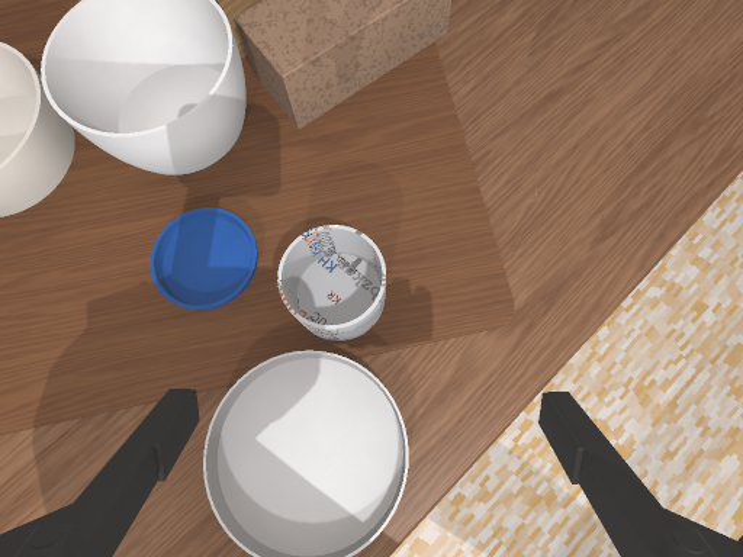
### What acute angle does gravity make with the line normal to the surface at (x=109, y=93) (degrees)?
roughly 73 deg

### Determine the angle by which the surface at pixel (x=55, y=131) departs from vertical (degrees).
roughly 10 deg

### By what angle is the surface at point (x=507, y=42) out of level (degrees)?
roughly 0 deg

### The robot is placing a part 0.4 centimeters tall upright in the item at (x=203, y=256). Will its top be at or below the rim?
yep

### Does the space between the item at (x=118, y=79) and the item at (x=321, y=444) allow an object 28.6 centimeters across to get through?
nope

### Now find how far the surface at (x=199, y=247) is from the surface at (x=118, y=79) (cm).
roughly 13.7 centimeters

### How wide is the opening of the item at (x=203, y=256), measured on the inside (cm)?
roughly 6.2 centimeters

